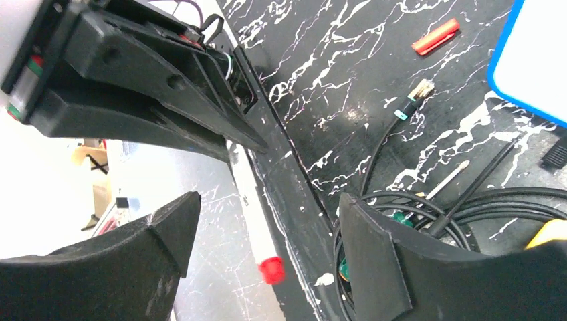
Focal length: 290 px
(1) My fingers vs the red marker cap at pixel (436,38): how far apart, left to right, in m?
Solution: 0.160 m to the right
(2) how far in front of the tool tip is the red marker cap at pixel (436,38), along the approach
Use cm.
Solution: 19.0 cm
